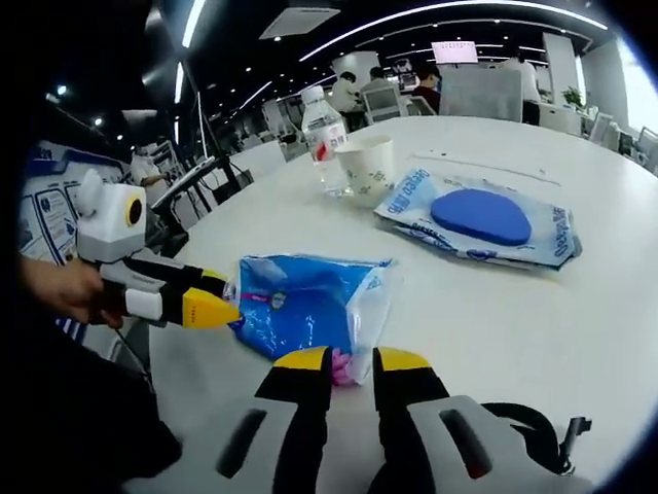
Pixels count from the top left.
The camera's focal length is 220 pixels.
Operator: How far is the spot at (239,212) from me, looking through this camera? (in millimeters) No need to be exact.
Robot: I'd say 447 mm.
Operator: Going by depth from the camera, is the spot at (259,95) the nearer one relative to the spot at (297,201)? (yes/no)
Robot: No.
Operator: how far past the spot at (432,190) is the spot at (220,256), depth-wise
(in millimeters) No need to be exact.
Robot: Something like 66 mm.
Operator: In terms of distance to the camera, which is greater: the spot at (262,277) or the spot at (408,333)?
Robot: Looks like the spot at (262,277).
